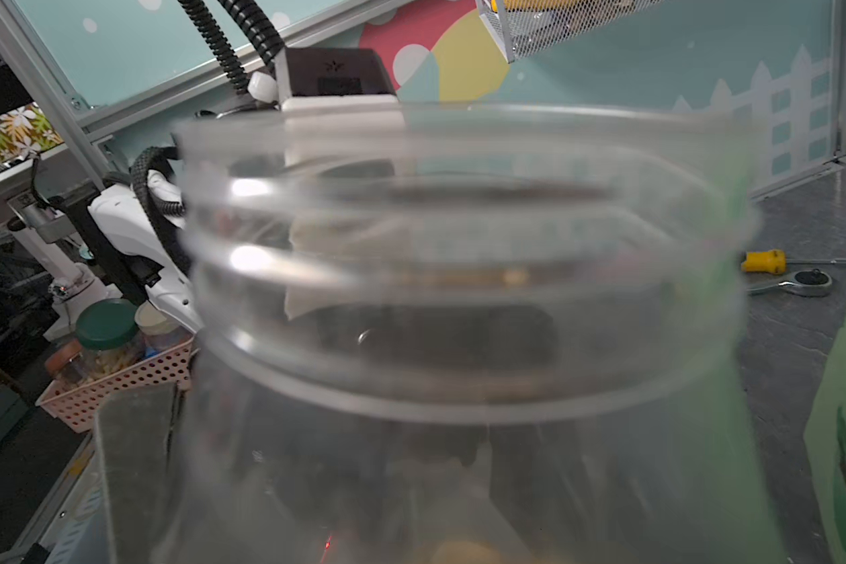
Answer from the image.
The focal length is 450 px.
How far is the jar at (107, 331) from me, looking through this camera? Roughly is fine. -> Somewhere near 68 cm.
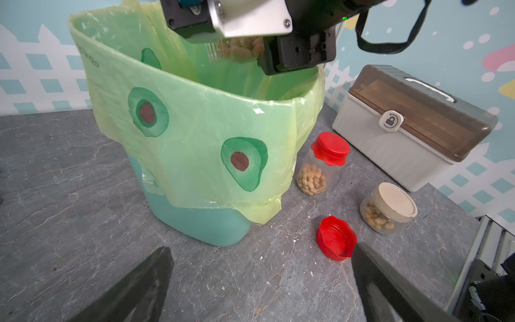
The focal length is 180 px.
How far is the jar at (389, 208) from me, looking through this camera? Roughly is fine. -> Somewhere near 35 cm.
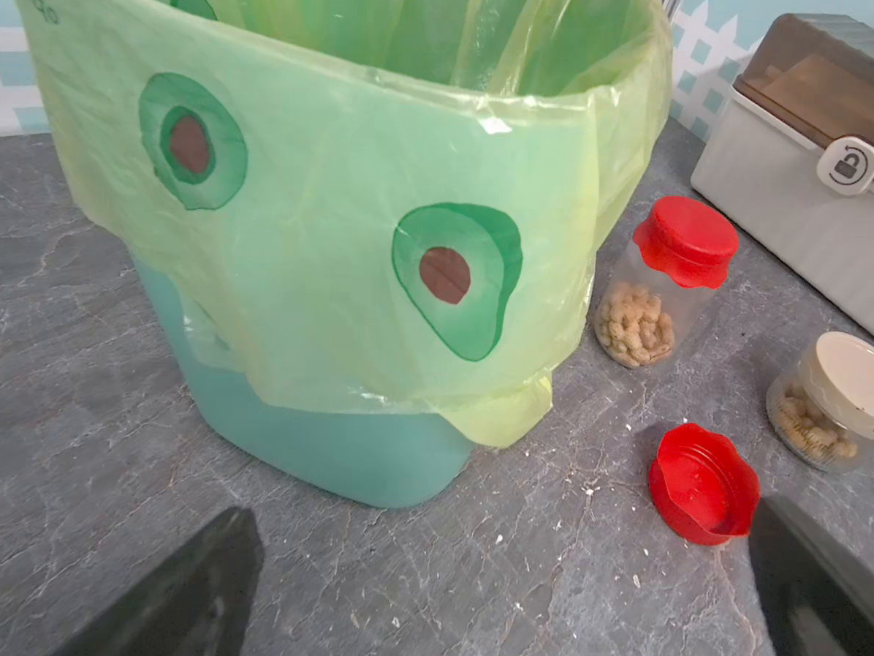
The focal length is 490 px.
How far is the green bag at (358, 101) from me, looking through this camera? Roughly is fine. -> Somewhere near 11 cm.
